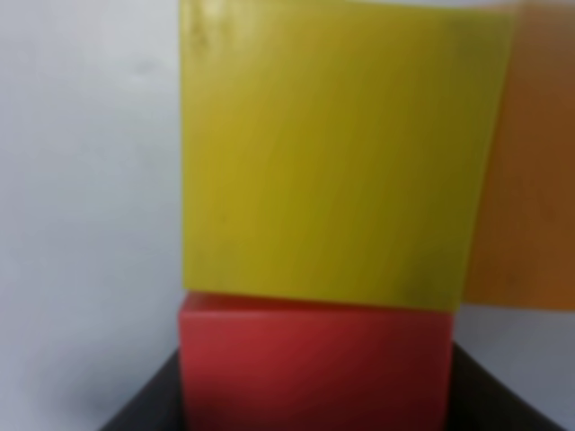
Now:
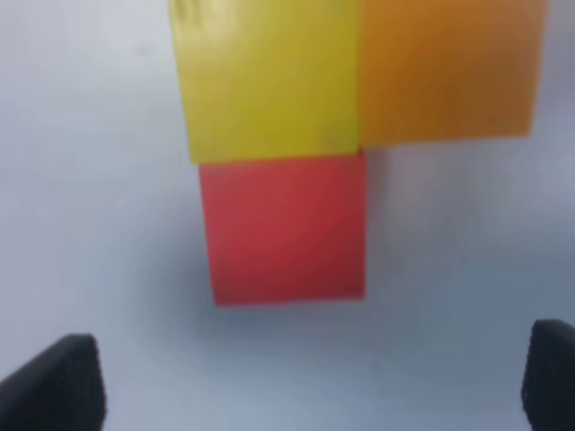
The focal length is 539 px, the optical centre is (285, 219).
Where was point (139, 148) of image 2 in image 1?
[139, 216]
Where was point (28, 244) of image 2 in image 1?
out of view
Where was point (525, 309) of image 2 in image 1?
out of view
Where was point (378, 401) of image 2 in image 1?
out of view
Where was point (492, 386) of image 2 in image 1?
out of view
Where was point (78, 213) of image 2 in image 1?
[37, 288]
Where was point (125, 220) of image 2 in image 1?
[101, 308]
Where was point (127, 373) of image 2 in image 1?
out of view
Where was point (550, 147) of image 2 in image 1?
out of view
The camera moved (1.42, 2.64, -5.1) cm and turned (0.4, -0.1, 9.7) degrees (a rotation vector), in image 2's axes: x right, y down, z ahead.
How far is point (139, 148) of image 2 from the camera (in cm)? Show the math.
Same point in image 1: (139, 216)
Lens distortion: small
With the camera's turn undone = (139, 216) rotated by (-0.4, 0.1, -9.7) degrees = (142, 244)
Disparity in y = 244 - 148 = 96 px
Pixels from centre = 244 - 219 = 25 px
Depth = (focal length × move down - pixels from centre × move ahead) / disparity = (539 × 2.64 - 25 × (-5.1)) / 96 = (1422.96 - (-127.5)) / 96 = 1550.46 / 96 = 16.2 cm
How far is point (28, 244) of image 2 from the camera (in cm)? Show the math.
Same point in image 1: out of view, so can't triangulate
Depth ≈ 17.1 cm
